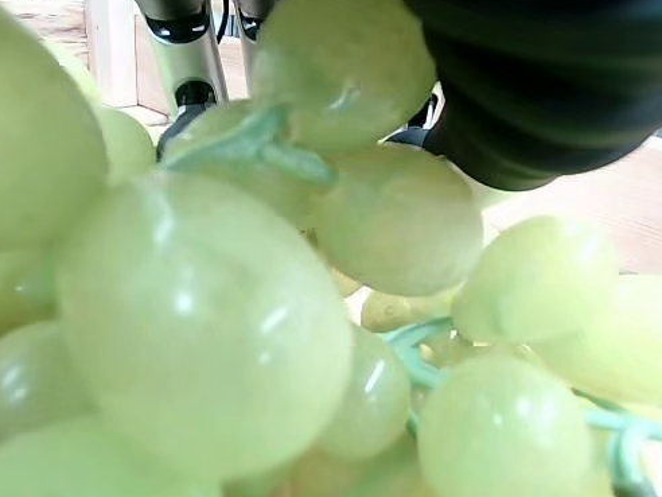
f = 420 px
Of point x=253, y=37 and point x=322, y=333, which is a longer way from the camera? point x=253, y=37
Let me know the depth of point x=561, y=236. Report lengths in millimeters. 77
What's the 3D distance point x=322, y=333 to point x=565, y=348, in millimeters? 49
